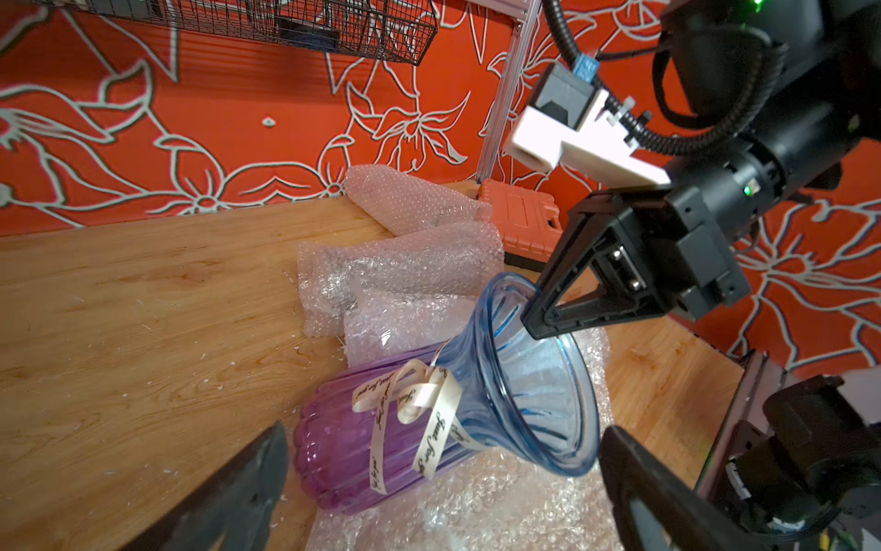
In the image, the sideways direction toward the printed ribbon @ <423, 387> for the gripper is left.
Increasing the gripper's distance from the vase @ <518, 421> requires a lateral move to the left.
